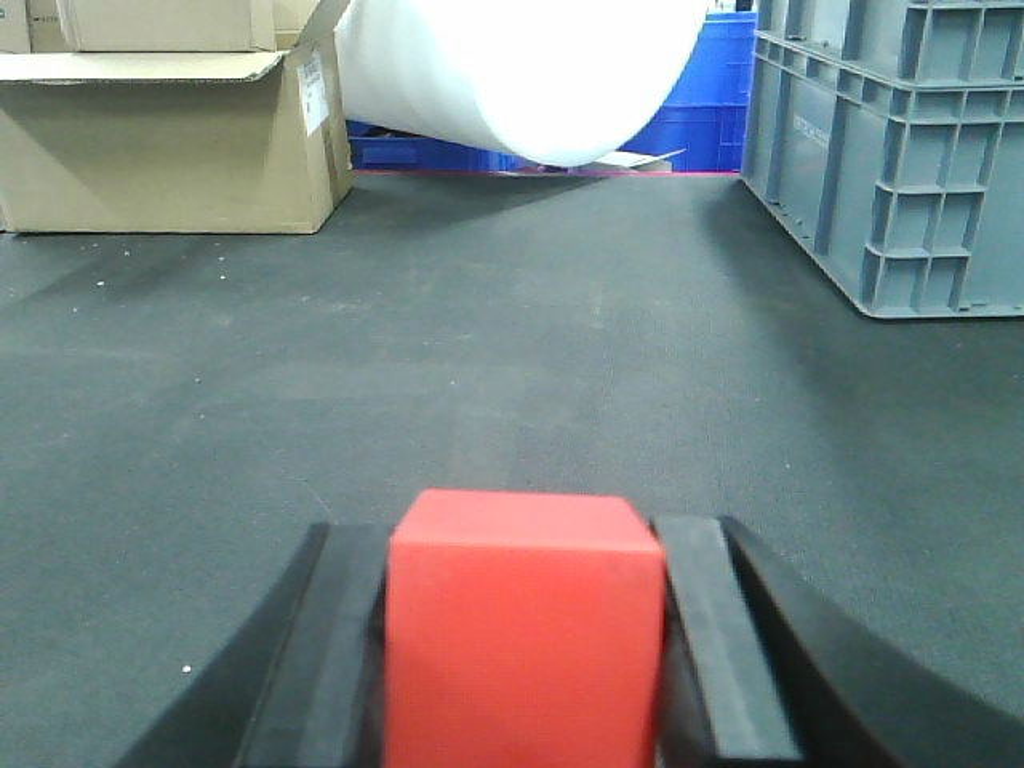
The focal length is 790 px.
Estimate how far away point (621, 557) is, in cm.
9.0
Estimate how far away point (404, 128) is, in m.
1.314
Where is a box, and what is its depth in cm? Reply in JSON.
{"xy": [93, 24], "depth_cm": 97.3}
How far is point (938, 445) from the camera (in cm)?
60.4
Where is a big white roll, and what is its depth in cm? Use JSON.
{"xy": [546, 80], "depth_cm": 113.3}
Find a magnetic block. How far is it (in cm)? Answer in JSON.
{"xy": [524, 620], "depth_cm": 9.0}
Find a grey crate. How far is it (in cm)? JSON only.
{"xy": [893, 183], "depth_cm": 74.2}
